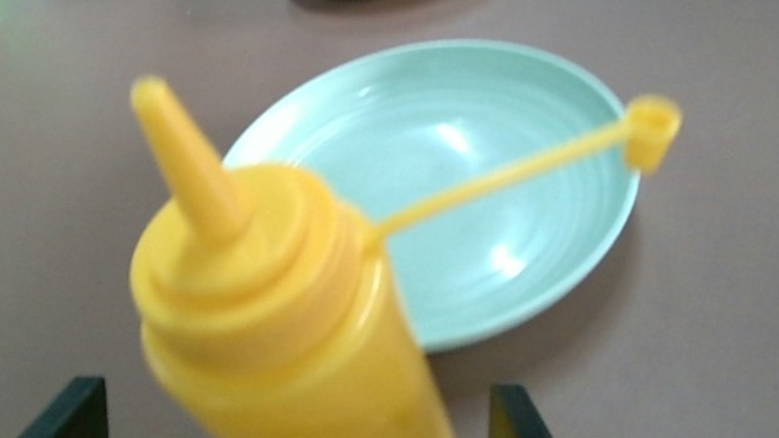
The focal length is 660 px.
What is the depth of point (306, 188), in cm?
11.2
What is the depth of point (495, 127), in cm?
33.4
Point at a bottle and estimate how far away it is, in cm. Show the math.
Position in the image: (277, 333)
Edge pixels: (155, 375), (395, 287)
Apparent size = √((395 − 155)² + (375 − 287)²) = 256 px
Actual size ≈ 4.1 cm
Distance from the camera = focal length × actual size ÷ apparent size = 660 × 4.1 ÷ 256 = 10.6 cm
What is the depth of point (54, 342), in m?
0.309
